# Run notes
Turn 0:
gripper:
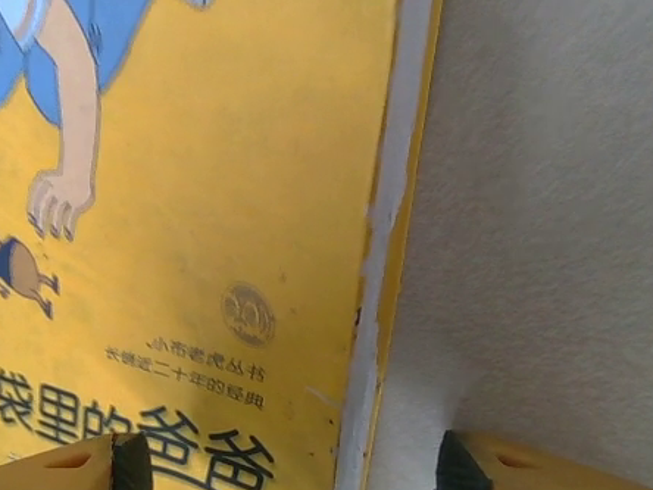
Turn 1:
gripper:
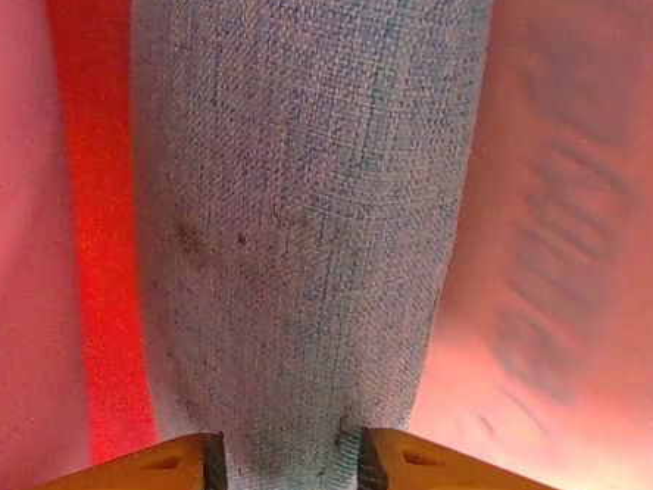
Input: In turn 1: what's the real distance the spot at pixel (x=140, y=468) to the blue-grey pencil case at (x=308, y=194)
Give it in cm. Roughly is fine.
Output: 4 cm
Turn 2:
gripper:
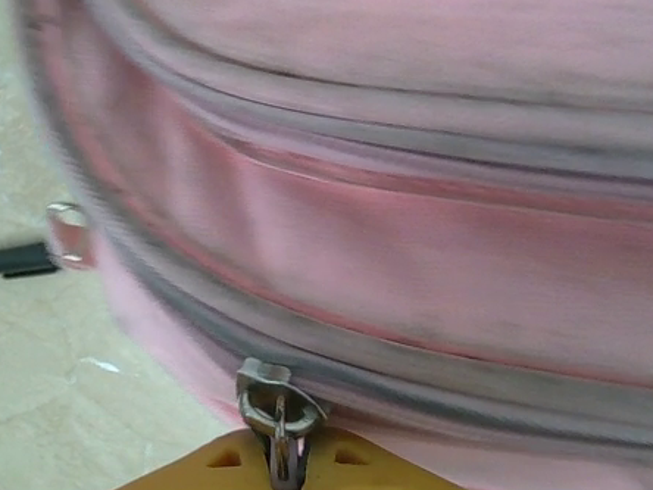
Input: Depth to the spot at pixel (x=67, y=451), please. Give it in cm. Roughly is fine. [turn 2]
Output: 25 cm
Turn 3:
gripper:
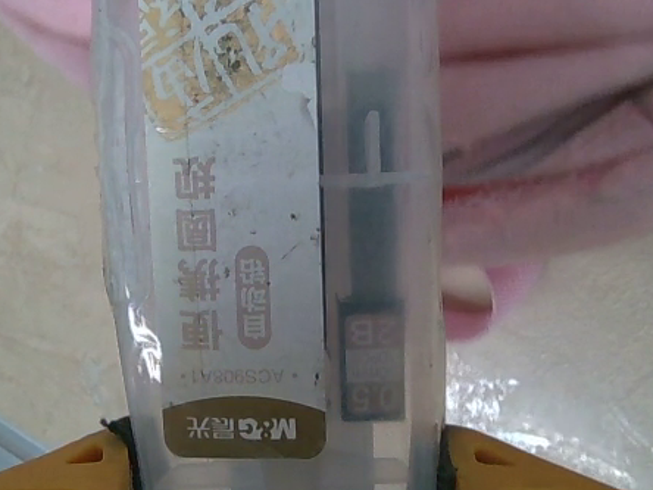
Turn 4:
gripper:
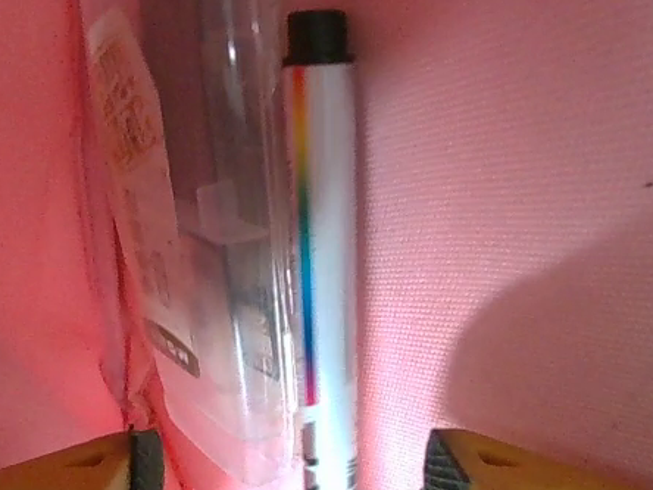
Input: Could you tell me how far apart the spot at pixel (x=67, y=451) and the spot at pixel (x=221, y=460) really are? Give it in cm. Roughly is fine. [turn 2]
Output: 21 cm
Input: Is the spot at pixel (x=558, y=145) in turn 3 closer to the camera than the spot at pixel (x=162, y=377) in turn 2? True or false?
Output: True
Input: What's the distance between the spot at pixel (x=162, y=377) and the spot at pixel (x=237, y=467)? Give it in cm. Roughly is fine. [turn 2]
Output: 17 cm
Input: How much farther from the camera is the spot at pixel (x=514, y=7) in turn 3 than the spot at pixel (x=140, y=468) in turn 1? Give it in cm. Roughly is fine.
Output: 10 cm
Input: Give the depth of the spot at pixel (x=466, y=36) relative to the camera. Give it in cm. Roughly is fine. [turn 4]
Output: 8 cm
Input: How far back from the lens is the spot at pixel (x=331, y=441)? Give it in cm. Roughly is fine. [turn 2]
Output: 9 cm
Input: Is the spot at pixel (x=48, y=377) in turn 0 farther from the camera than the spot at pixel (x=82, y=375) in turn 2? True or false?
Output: False
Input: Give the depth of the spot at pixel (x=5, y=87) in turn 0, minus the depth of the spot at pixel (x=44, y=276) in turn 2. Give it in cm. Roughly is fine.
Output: -15 cm
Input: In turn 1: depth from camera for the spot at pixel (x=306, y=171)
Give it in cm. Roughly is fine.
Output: 8 cm
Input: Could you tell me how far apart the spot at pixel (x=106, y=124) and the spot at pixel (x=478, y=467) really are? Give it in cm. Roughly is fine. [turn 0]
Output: 7 cm
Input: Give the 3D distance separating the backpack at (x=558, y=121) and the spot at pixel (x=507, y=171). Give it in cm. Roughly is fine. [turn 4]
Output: 1 cm
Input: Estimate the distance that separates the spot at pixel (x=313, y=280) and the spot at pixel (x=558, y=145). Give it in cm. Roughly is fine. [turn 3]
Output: 13 cm
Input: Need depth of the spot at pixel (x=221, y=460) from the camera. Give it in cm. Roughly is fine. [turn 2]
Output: 8 cm
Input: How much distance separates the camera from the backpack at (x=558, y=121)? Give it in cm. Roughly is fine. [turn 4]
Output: 7 cm
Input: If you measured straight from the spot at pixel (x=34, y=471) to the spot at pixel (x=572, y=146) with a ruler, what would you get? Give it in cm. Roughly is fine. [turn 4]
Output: 8 cm
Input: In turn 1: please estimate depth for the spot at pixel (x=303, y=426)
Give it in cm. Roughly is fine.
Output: 9 cm
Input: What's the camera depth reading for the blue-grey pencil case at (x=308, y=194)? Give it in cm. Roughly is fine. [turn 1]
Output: 8 cm
